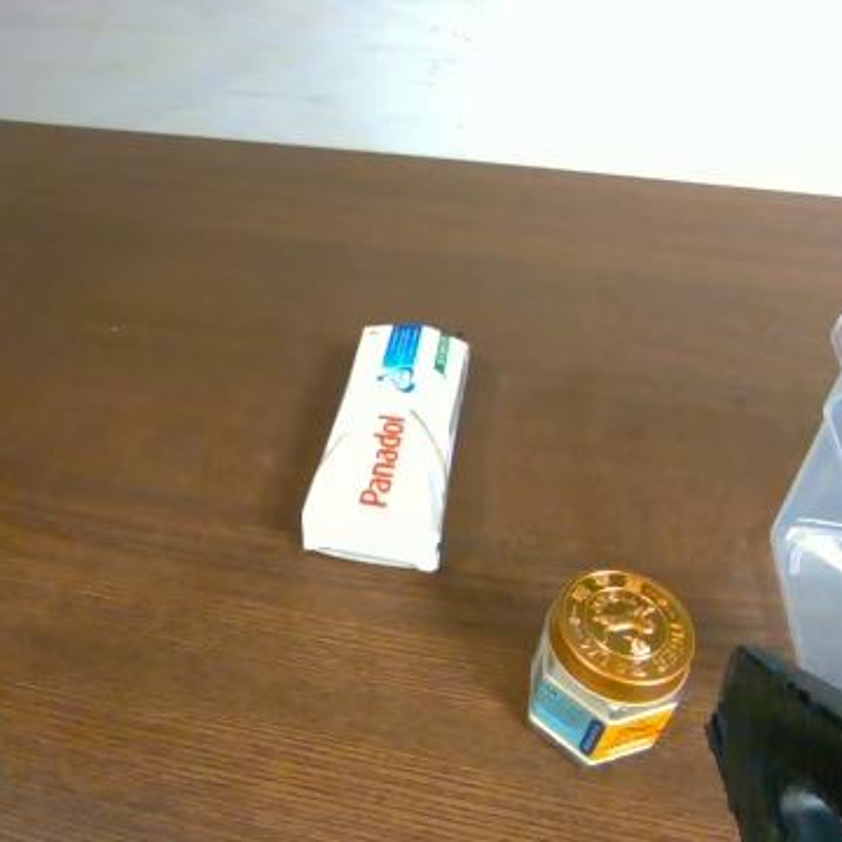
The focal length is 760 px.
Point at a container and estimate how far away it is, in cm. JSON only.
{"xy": [616, 651], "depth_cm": 20.9}
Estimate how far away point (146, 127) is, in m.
0.609
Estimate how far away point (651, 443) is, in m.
0.348
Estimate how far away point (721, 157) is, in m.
0.543
